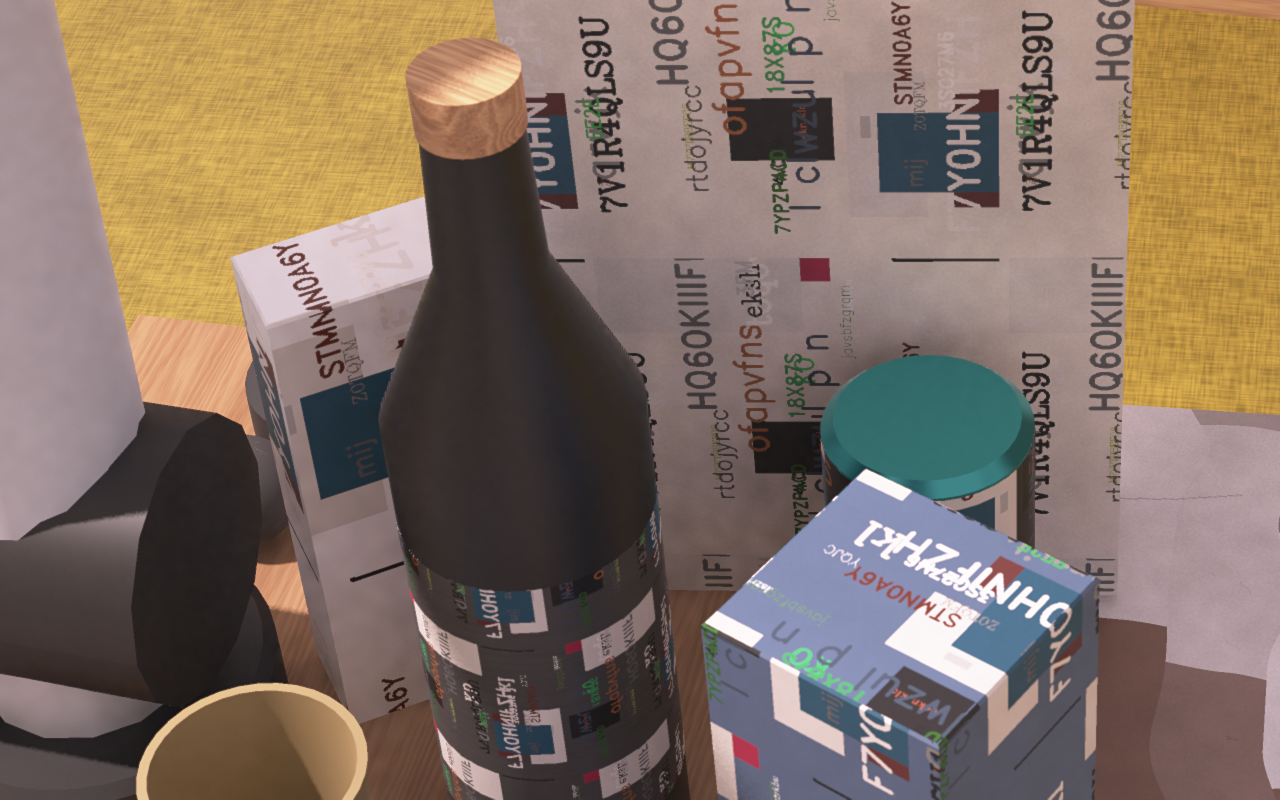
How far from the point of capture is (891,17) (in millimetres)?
890

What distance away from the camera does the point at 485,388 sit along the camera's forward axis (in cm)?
81.8

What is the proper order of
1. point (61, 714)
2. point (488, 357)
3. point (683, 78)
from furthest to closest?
point (61, 714), point (683, 78), point (488, 357)

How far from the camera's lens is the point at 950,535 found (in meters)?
0.777

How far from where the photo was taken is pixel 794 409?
996 mm

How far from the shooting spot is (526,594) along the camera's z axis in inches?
33.52

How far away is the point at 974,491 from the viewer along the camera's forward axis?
912 millimetres

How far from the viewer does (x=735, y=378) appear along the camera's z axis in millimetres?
989

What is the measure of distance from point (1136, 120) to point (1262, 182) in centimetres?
11.7

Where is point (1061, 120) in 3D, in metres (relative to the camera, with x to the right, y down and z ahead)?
(0.126, -0.084, 0.908)

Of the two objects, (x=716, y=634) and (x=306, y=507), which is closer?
(x=716, y=634)

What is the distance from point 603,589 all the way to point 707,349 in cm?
14.5

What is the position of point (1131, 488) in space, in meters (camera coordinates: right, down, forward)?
(0.175, 0.031, 1.079)

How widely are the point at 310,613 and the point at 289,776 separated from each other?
112 millimetres

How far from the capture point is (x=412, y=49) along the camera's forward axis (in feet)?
7.918

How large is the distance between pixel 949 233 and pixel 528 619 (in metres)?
0.190

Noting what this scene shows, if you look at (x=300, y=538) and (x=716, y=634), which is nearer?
(x=716, y=634)
